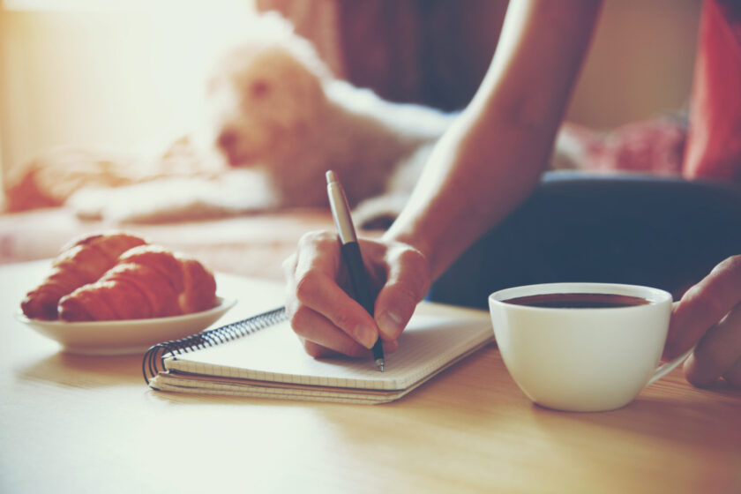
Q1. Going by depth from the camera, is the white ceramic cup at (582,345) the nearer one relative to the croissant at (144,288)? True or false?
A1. True

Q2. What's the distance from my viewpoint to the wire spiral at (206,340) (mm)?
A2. 667 millimeters, roughly.

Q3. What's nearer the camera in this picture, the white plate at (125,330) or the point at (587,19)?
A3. The white plate at (125,330) is nearer the lens.

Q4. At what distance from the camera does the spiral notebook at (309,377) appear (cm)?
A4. I'd estimate 61.0 centimeters.

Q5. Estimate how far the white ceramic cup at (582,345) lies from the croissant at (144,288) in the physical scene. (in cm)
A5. About 31.6 centimeters, straight-line.

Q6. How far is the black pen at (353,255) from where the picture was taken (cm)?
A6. The black pen at (353,255) sits about 67.1 centimeters away.

